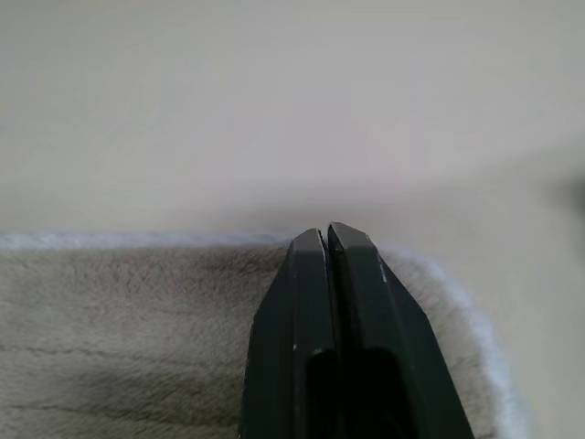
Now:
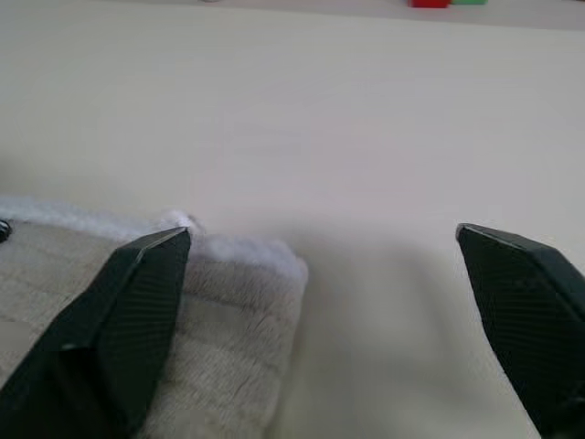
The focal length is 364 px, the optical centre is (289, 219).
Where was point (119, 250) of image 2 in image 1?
on the gripper
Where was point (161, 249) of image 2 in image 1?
on the gripper
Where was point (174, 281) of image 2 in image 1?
on the gripper
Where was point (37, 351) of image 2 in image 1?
on the gripper
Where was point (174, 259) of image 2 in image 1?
on the gripper
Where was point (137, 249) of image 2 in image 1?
on the gripper
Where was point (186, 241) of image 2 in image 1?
on the gripper
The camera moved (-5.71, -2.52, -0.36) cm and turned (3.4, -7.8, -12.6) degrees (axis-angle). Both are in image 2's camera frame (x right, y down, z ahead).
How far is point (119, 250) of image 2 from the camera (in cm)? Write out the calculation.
In image 1: it moves with the camera, so can't triangulate
Estimated depth ≈ 7.5 cm
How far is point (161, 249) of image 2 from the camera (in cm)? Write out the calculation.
In image 1: it moves with the camera, so can't triangulate
Estimated depth ≈ 7.9 cm
